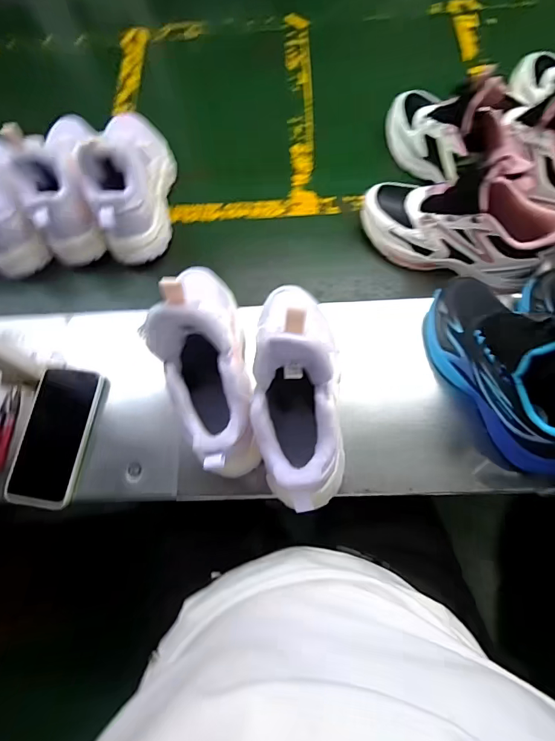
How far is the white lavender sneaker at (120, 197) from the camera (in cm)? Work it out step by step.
Edges: (108, 121), (164, 253)
Physical size parallel to the image plane ≈ 19.6 cm
Apparent size = √((164 − 108)² + (253 − 121)²) = 143 px
Focal length ≈ 400 px
Distance = focal length × physical size ÷ apparent size = 400 × 19.6 ÷ 143 = 54.8 cm
